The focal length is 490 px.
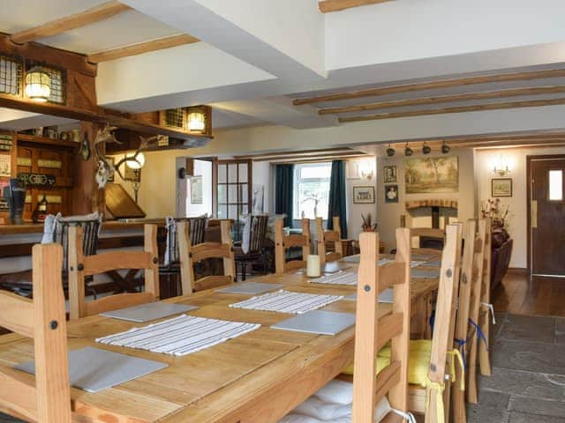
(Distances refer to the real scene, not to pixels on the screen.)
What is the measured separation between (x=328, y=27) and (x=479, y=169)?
6.77 m

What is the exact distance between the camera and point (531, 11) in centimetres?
276

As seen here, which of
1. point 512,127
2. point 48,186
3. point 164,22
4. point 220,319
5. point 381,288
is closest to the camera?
point 381,288

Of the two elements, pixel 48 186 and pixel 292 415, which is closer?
pixel 292 415

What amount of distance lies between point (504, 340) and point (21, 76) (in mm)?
4552

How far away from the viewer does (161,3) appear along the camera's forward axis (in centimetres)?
214

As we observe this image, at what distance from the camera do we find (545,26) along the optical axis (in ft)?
8.98

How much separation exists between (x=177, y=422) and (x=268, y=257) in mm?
5639

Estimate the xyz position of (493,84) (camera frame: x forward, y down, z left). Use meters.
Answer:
(4.30, -1.13, -1.87)

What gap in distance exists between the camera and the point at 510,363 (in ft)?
12.0

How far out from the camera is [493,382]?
10.8ft

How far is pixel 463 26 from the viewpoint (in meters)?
2.91

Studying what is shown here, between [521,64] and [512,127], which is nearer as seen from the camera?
[521,64]

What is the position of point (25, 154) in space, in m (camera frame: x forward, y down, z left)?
(6.52, -0.77, 3.46)

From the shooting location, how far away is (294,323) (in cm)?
165

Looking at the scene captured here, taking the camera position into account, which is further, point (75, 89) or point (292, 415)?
point (75, 89)

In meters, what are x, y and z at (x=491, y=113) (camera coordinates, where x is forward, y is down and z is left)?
(5.42, -1.10, -2.33)

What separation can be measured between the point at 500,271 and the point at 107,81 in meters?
5.51

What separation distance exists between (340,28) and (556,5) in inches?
49.7

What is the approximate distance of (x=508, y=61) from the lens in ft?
9.96

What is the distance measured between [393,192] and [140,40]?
6.85 meters

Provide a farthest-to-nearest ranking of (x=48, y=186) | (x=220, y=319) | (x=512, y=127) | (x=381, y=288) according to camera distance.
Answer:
(x=48, y=186)
(x=512, y=127)
(x=220, y=319)
(x=381, y=288)

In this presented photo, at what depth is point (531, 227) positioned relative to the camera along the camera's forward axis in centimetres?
867
